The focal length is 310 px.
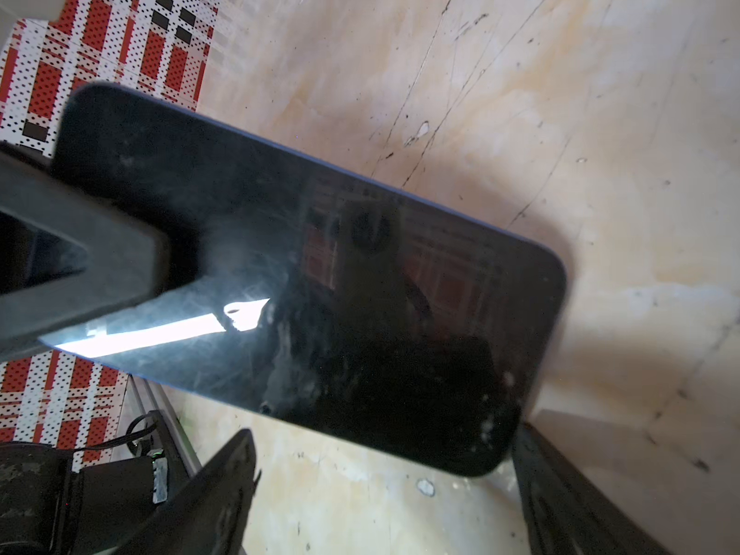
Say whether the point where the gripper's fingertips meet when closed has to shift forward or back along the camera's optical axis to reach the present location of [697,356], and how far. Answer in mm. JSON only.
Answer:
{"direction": "back", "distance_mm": 24}

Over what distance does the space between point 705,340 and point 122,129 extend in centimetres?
16.0

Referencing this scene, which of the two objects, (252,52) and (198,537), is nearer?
(198,537)

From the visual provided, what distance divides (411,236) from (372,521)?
0.118 meters

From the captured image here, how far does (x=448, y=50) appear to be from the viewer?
14.0 centimetres

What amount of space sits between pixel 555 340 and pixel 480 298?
0.028 meters

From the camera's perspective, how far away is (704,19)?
0.078 meters

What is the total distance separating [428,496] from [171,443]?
0.982ft

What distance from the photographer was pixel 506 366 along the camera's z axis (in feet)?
0.298

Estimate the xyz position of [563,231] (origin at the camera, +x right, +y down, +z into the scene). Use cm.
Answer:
(6.1, -1.4, 9.6)

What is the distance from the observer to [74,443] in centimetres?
51.2

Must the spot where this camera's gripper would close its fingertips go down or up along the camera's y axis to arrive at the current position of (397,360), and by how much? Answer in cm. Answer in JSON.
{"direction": "up", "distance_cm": 2.6}

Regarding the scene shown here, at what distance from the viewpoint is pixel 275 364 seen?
9.4cm

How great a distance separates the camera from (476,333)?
9.0 centimetres

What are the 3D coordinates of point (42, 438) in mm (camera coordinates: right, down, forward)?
(-487, 224, 487)

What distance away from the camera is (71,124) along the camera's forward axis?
9.0cm

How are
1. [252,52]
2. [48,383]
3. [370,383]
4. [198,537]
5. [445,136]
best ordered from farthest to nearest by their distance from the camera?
[48,383], [252,52], [445,136], [370,383], [198,537]

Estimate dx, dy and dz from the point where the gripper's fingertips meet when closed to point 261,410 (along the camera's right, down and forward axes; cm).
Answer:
(-3.5, -1.1, 0.1)

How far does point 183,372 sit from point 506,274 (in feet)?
0.324

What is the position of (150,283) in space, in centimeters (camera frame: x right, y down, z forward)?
(-5.5, 0.1, 8.1)

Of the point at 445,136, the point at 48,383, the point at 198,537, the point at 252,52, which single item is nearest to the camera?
the point at 198,537

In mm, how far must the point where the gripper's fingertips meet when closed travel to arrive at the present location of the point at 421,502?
42

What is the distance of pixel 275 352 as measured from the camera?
94 mm

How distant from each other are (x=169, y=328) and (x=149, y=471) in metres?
0.279

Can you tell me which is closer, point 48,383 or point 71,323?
point 71,323

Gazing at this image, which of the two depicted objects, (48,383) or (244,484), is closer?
(244,484)

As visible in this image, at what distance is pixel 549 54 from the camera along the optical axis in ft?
0.350
